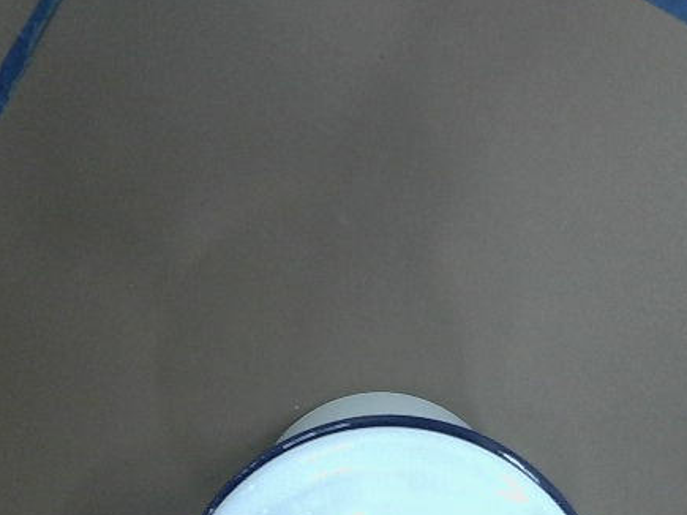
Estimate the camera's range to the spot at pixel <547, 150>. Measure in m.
0.279 metres

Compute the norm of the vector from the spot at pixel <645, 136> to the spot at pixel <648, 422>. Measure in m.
0.108 metres

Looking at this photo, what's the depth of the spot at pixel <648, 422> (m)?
0.273 metres

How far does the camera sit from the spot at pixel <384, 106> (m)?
0.281 metres

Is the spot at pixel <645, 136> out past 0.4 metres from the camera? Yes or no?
no

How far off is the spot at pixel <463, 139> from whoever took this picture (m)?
0.280 metres

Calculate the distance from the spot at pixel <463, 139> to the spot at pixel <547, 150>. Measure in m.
0.032 metres

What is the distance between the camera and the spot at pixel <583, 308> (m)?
0.275 metres

